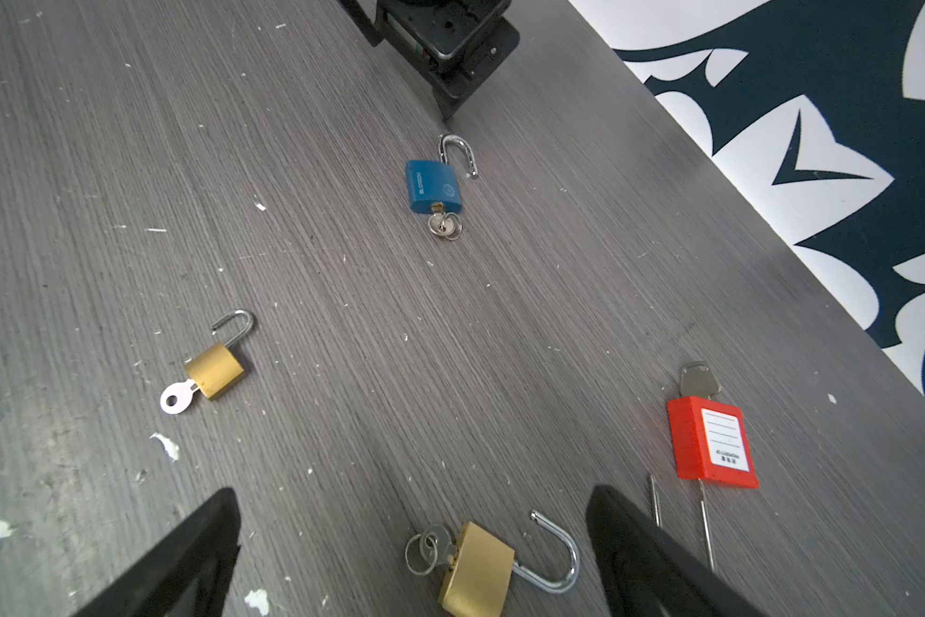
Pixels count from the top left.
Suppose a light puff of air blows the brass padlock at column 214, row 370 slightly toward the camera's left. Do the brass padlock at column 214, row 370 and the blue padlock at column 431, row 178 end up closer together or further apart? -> further apart
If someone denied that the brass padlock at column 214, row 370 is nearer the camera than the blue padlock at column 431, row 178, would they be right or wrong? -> wrong
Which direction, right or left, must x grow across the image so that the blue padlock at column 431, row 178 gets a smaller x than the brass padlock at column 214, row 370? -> left
